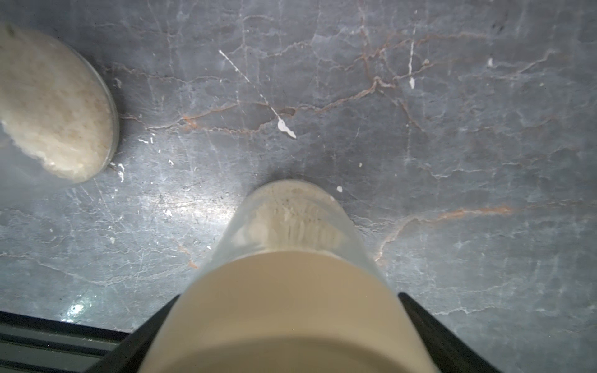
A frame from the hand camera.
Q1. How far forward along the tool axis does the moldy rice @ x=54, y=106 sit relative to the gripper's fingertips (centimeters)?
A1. 4.3 cm.

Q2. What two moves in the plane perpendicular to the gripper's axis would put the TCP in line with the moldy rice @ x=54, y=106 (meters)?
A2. Left 0.116 m; up 0.075 m.

